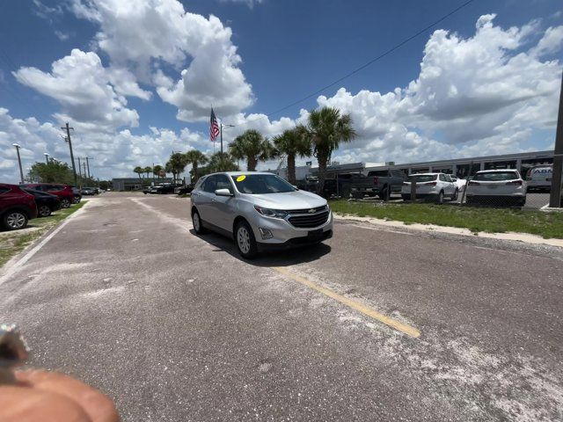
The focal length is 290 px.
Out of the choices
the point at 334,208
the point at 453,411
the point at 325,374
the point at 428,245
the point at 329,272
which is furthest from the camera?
the point at 334,208

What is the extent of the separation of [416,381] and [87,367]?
8.92 ft

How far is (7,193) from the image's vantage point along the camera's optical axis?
415 inches

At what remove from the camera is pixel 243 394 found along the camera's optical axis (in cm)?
218

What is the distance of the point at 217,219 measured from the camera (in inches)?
269

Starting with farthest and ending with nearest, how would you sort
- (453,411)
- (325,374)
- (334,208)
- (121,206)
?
(121,206) > (334,208) > (325,374) > (453,411)

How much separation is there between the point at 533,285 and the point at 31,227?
1507 cm

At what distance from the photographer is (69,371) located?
248 cm

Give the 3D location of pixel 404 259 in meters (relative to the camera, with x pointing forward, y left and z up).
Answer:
(5.40, -2.25, -0.90)

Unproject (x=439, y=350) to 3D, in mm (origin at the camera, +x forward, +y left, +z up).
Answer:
(2654, -1426, -1260)

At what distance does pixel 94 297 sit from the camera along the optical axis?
405 centimetres

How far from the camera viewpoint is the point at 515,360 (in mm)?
2494

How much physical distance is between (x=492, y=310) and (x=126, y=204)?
2483 centimetres

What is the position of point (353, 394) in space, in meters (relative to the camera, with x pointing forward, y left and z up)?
(2.15, -0.52, -1.34)

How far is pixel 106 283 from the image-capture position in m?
4.59

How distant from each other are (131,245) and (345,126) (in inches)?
663

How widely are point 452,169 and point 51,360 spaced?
46466mm

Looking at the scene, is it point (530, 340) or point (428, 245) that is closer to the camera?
point (530, 340)

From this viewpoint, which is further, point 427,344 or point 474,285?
point 474,285

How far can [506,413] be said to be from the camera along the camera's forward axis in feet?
6.43

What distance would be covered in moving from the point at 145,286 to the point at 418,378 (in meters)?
3.77

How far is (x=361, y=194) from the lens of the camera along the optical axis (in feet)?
58.4

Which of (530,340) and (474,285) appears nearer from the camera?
(530,340)
